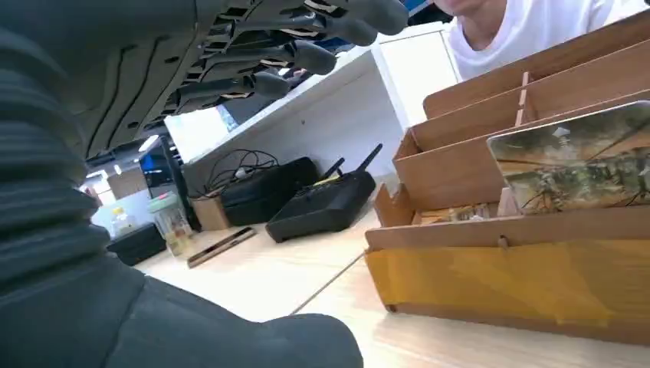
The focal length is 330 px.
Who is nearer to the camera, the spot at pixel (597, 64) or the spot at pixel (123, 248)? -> The spot at pixel (597, 64)
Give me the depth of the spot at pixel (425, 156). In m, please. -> 0.27m
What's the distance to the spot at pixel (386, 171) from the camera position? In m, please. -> 0.73m
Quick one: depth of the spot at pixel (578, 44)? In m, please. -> 0.24m
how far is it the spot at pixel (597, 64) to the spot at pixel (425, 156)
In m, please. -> 0.13m
